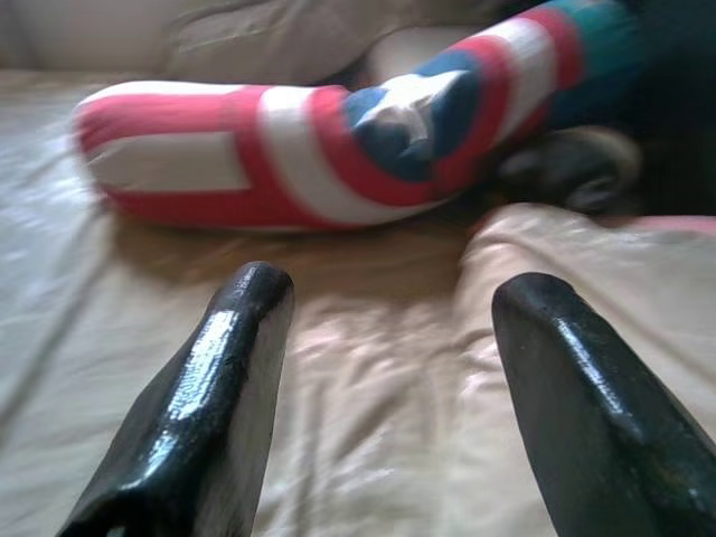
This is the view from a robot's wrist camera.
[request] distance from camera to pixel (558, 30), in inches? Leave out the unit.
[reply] 24.8
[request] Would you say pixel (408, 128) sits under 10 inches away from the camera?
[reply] no
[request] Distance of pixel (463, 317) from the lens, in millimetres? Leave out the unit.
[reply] 549
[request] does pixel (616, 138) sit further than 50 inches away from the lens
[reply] no
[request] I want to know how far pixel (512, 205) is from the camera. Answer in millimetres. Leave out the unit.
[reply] 617
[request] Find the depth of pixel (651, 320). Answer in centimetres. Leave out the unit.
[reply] 43.9
